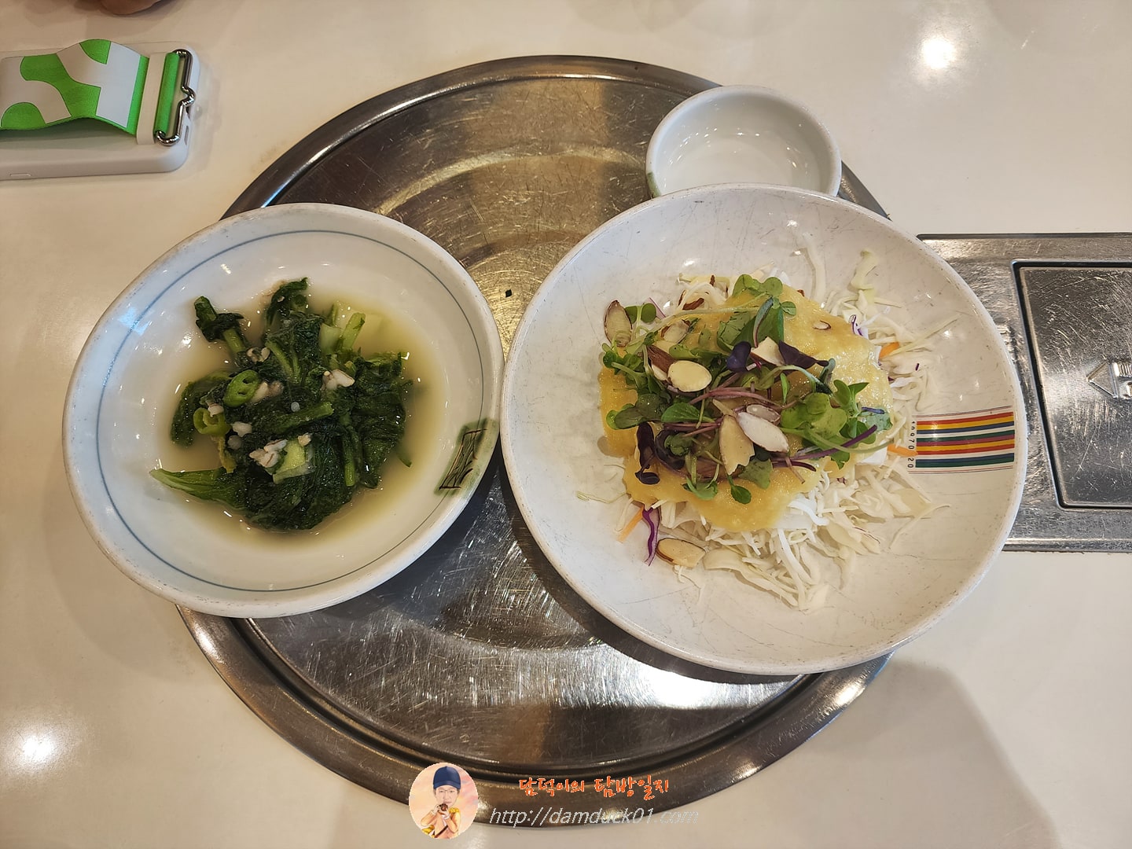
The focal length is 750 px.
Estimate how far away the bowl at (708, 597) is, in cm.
32.0
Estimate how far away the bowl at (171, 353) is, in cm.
33.0
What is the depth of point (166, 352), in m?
0.307
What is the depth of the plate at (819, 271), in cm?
32.0
